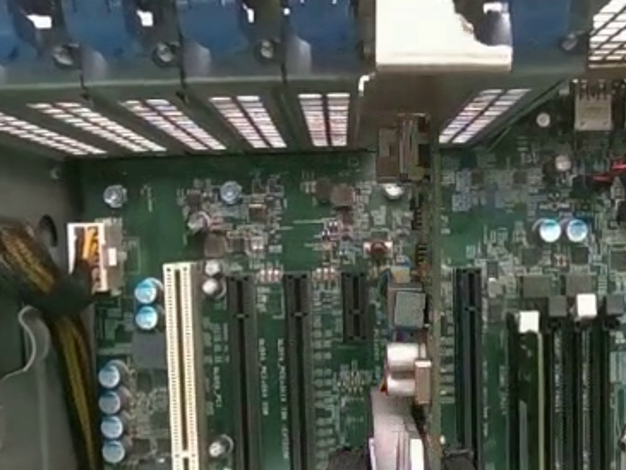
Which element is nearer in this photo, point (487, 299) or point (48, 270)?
point (48, 270)

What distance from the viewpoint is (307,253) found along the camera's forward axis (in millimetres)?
246

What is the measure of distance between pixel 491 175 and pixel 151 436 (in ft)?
0.51

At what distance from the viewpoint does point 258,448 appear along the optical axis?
9.59 inches

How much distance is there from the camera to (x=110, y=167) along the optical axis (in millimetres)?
250

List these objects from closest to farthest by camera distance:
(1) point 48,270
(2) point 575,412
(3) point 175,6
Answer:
(3) point 175,6
(1) point 48,270
(2) point 575,412

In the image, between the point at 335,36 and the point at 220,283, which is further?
the point at 220,283

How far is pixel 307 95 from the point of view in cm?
15.3

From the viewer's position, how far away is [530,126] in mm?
242

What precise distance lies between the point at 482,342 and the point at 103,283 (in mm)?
134

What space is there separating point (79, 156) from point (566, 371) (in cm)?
18.8

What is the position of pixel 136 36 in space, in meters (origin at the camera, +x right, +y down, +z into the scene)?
(-0.034, -0.038, 0.134)

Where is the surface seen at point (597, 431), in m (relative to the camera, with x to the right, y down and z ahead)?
(0.105, 0.072, 0.237)

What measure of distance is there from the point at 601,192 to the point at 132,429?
192mm

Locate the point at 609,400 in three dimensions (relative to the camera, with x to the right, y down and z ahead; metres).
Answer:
(0.109, 0.061, 0.238)

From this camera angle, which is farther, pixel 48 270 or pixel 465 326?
pixel 465 326

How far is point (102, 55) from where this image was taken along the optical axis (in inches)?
5.38

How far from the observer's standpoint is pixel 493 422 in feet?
0.79

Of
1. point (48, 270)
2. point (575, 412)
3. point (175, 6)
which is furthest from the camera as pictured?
point (575, 412)

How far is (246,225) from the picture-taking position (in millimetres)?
248

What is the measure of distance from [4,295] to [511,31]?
15.8 cm

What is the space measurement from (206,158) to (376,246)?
0.226 feet

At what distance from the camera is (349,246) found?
24.6 cm
